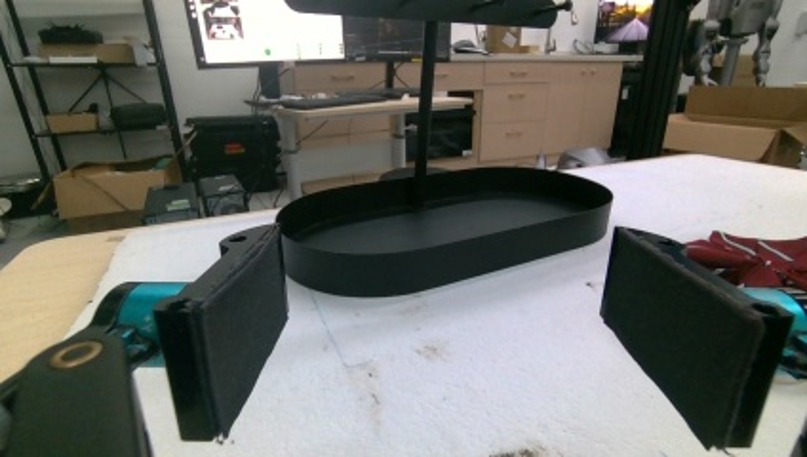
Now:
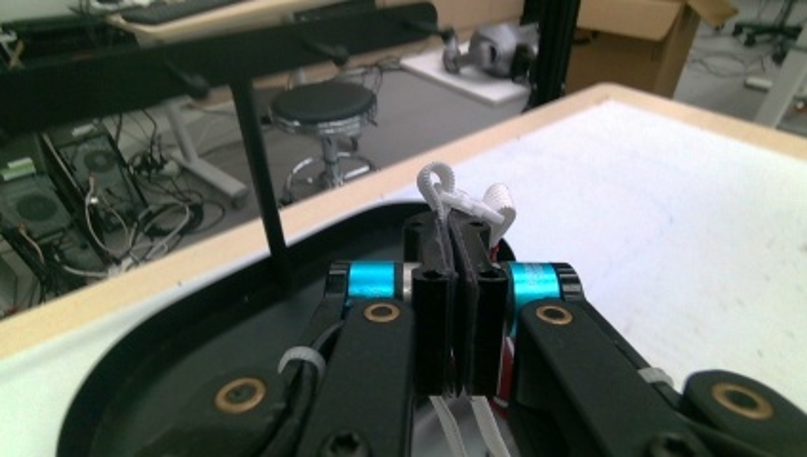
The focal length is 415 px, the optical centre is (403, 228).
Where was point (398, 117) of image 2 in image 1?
hidden
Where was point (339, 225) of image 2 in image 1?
[462, 174]
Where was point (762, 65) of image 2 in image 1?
out of view
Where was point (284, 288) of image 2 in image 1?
[416, 208]
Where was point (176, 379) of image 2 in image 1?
[336, 235]
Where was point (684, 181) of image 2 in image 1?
[775, 191]
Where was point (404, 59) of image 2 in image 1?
hidden
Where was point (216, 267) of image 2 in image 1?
hidden
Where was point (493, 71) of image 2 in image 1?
hidden
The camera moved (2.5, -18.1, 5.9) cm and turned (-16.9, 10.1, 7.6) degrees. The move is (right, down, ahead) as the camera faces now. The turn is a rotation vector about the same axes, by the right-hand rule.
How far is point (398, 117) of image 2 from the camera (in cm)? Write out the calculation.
Same point in image 1: hidden, so can't triangulate
Depth ≈ 215.6 cm
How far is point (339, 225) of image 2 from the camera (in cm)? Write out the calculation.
Same point in image 1: (462, 174)
Lens distortion: small
Without the rotation = (462, 174) rotated by (16.9, -10.1, -7.6) degrees = (373, 38)
Disparity in y = 38 − 225 = -187 px
Pixels from centre = 38 − 228 = -190 px
Depth = (focal length × move down − pixels from centre × move ahead) ÷ disparity = (415 × (-18.1) − (-190) × 5.9) ÷ (-187) = (-7511.5 − (-1121)) ÷ (-187) = -6390.5 ÷ (-187) = 34.2 cm
